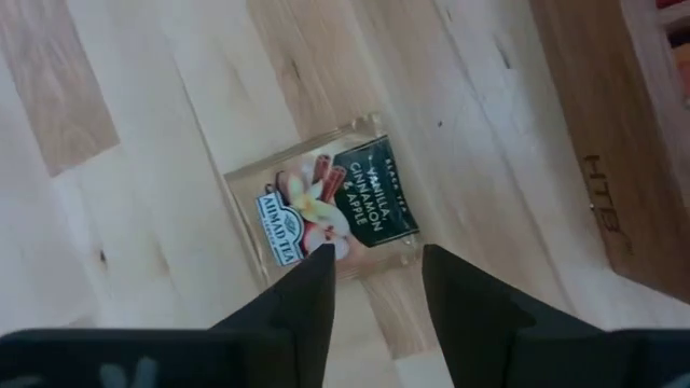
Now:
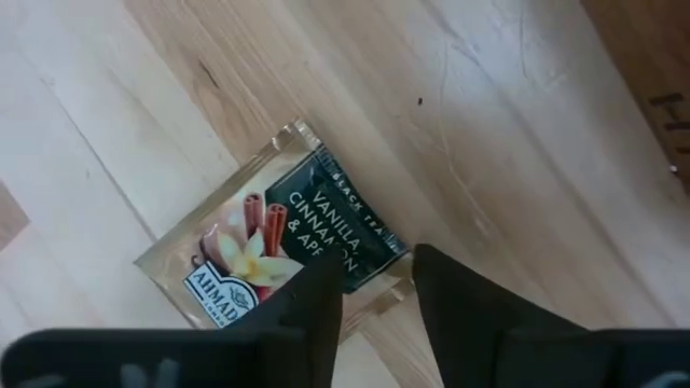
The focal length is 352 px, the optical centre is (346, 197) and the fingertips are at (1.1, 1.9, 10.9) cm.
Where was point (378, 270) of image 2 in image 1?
[395, 236]
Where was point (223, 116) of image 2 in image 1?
[297, 99]
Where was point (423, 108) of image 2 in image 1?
[441, 129]
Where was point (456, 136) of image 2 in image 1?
[459, 154]
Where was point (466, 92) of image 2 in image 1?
[471, 125]
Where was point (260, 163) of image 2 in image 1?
[337, 135]
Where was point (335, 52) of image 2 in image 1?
[390, 77]
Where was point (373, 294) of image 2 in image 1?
[387, 254]
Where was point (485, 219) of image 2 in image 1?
[465, 214]
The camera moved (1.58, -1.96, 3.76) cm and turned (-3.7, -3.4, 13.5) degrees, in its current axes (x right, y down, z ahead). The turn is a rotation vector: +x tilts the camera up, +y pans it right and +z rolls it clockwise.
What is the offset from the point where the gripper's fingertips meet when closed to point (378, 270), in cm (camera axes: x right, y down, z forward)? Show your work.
Same point in image 1: (395, 236)
Lens distortion: small
Without the rotation = (395, 236) rotated by (3.7, 3.4, -13.5) degrees = (421, 199)
Shift in y = 199 - 270 = -71 px
Pixels from centre = 199 - 197 = 2 px
Depth = (focal length × move down - pixels from centre × move ahead) / shift = (352 × (-1.96) - 2 × 3.76) / (-71) = (-689.92 - 7.52) / (-71) = -697.44 / (-71) = 9.8 cm
Right of the camera = (x - centre x) × depth / focal length = (378 - 346) × 9.8 / 352 = 0.9 cm
Down from the camera = (y - centre y) × depth / focal length = (270 - 197) × 9.8 / 352 = 2.0 cm
From the fingertips = (right, down, depth) - fingertips = (0.9, 2.0, 9.8) - (1.1, 1.9, 10.9) = (-0.2, 0.1, -1.1) cm
Between the fingers? yes
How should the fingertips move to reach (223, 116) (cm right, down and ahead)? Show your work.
Same point in image 1: (297, 99)
Lens distortion: small
Without the rotation = (297, 99) rotated by (3.7, 3.4, -13.5) degrees = (293, 87)
Shift in x = 293 - 223 = 70 px
Pixels from centre = 293 - 346 = -53 px
Depth = (focal length × move right - pixels from centre × move ahead) / shift = (352 × 1.58 - (-53) × 3.76) / 70 = (556.16 - (-199.28)) / 70 = 755.44 / 70 = 10.8 cm
Right of the camera = (x - centre x) × depth / focal length = (223 - 346) × 10.8 / 352 = -3.8 cm
Down from the camera = (y - centre y) × depth / focal length = (116 - 197) × 10.8 / 352 = -2.5 cm
From the fingertips = (right, down, depth) - fingertips = (-3.8, -2.5, 10.8) - (1.1, 1.9, 10.9) = (-4.9, -4.4, -0.1) cm
Between the fingers? no
